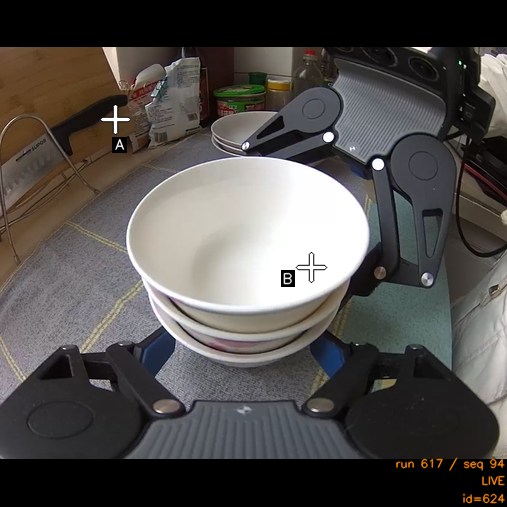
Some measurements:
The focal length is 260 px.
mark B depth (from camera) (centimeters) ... 13.9
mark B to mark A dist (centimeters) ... 35.1
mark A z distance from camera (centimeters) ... 30.9
